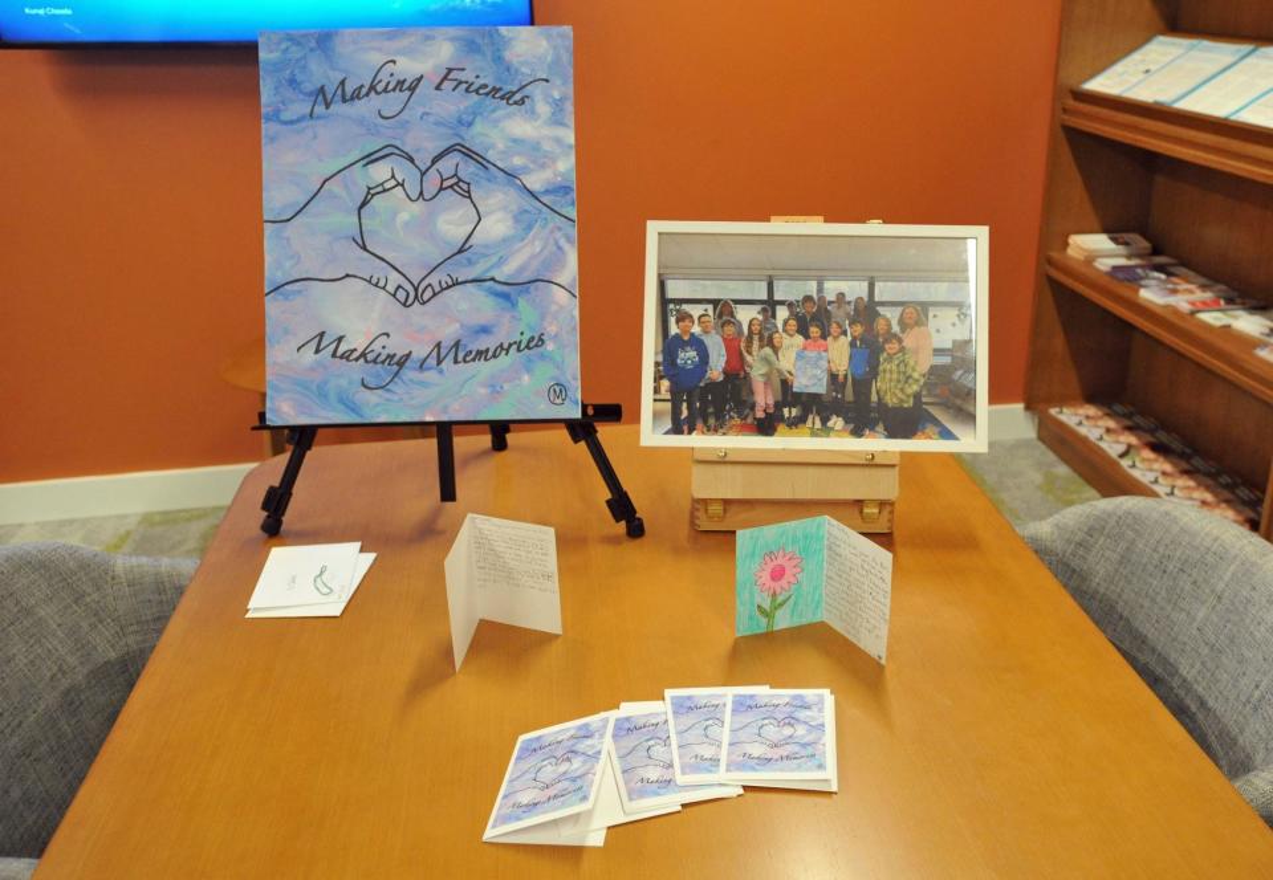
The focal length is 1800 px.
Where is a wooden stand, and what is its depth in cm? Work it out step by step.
Location: (793, 487)
Edge pixels: (690, 487), (897, 487)
Size in the image = 897 - 690 = 207 px
Physical size ≈ 25.5 cm
Distance from the camera = focal length * physical size / size in the image = 1800 * 25.5 / 207 = 221.7 cm
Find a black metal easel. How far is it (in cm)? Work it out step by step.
Location: (447, 459)
Edge pixels: (283, 469), (606, 456)
Size in the image = sqrt((606 - 283)^2 + (469 - 456)^2) = 323 px
Physical size ≈ 41.3 cm
Distance from the camera = focal length * physical size / size in the image = 1800 * 41.3 / 323 = 230.2 cm
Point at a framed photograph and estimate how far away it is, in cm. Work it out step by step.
Location: (816, 337)
Edge pixels: (646, 331), (985, 339)
Size in the image = sqrt((985 - 646)^2 + (339 - 331)^2) = 339 px
Physical size ≈ 41.4 cm
Distance from the camera = focal length * physical size / size in the image = 1800 * 41.4 / 339 = 219.8 cm
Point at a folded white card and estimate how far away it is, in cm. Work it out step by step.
Location: (501, 578)
Edge pixels: (455, 667), (535, 525)
Size in the image = sqrt((535 - 455)^2 + (667 - 525)^2) = 163 px
Physical size ≈ 18.5 cm
Distance from the camera = focal length * physical size / size in the image = 1800 * 18.5 / 163 = 204.3 cm
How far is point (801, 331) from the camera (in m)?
2.186
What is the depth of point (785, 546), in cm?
202.4
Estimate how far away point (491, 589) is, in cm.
206.6
